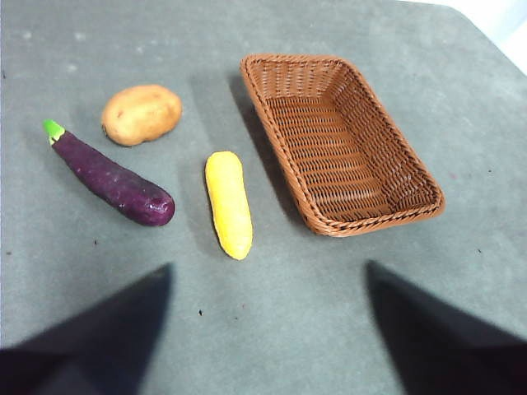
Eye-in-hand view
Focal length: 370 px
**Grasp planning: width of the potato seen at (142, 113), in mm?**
61 mm or so.

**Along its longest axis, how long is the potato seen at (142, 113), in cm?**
Somewhere around 9.4 cm.

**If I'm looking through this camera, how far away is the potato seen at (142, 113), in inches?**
The potato seen at (142, 113) sits about 16.4 in away.

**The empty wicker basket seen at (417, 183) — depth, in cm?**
47.5 cm or so.

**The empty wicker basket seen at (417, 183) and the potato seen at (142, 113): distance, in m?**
They're about 0.342 m apart.

